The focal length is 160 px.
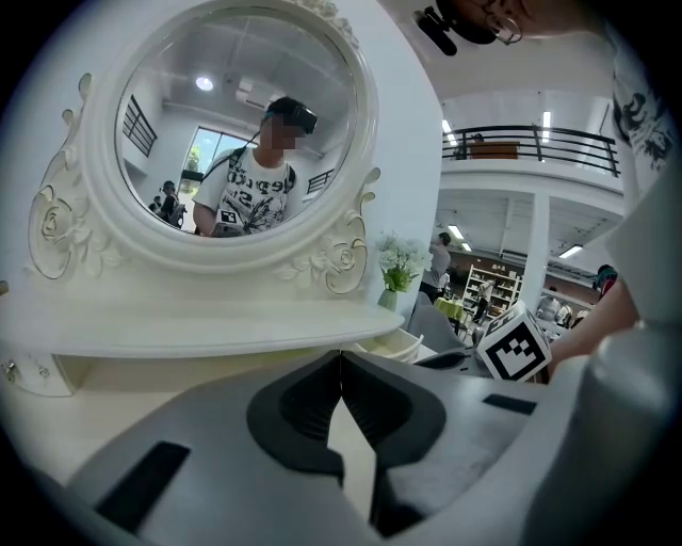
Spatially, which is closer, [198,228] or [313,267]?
[198,228]

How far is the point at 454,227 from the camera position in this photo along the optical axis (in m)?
3.649

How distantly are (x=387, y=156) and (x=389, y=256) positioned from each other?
0.299 metres

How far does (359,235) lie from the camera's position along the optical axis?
14.33 inches

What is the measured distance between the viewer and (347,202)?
1.017 ft

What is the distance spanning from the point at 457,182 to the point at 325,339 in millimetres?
3139

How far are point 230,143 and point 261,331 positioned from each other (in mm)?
296

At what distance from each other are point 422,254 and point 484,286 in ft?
18.173

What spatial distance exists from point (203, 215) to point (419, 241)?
1.442 feet

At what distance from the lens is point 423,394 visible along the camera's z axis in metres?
0.052

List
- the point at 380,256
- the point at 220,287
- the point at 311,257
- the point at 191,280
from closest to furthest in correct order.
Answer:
the point at 191,280
the point at 220,287
the point at 311,257
the point at 380,256

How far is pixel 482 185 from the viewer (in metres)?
1.819

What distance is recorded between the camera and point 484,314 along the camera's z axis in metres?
3.765

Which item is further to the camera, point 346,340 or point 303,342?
point 346,340

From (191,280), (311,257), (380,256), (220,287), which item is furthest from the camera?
(380,256)

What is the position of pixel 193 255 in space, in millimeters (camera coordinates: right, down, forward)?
(-199, -24, 171)

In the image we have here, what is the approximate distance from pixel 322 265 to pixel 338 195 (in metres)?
0.139

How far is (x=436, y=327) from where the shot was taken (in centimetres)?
72.1

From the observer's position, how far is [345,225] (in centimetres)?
32.7

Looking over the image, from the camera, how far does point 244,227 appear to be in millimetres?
232

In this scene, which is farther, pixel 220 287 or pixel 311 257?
pixel 311 257

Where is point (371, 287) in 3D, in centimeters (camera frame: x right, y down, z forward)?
(8.5, 4.0, 44.7)

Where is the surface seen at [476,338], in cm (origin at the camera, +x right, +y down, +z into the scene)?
(19.8, 9.6, 18.5)
